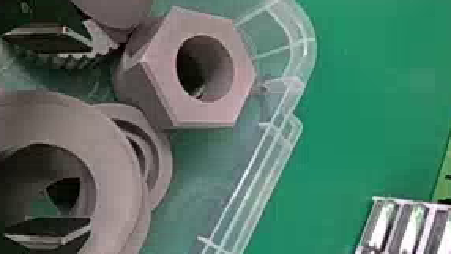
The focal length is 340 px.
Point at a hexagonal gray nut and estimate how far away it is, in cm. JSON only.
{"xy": [204, 65], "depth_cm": 30.5}
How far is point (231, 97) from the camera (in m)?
0.27
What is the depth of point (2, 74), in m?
0.28
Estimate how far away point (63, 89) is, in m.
0.30
